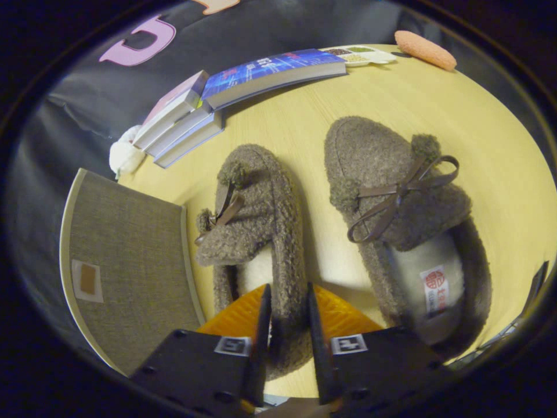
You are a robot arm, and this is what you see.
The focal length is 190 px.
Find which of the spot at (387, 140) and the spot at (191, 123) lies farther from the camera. the spot at (191, 123)
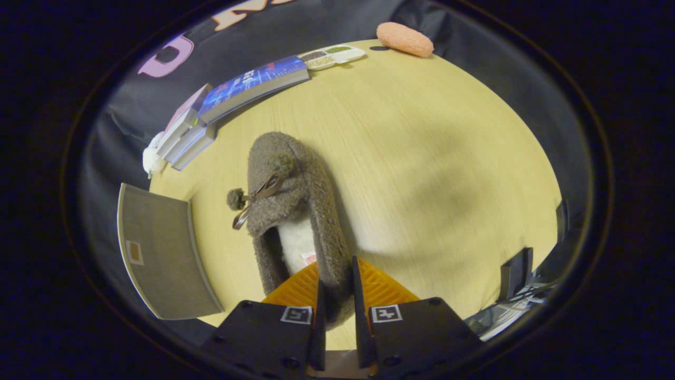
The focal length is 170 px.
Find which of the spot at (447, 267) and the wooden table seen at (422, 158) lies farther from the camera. the wooden table seen at (422, 158)
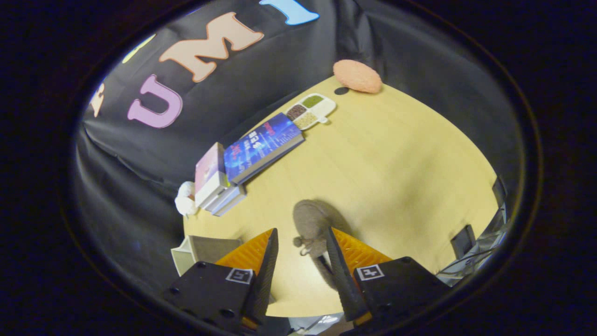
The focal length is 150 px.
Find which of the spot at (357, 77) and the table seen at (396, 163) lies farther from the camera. the spot at (357, 77)
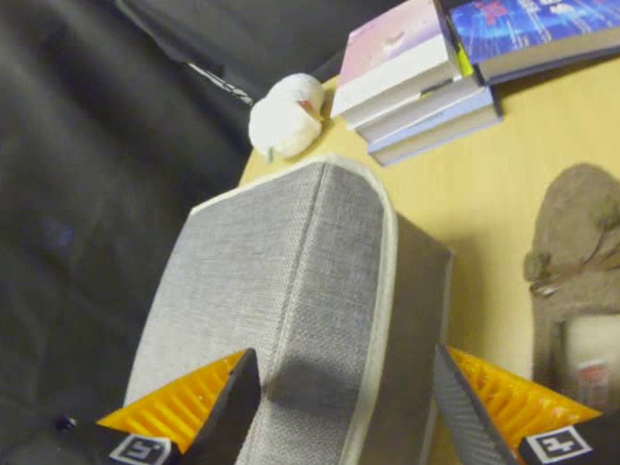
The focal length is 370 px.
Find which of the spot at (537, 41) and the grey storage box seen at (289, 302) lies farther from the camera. the spot at (537, 41)
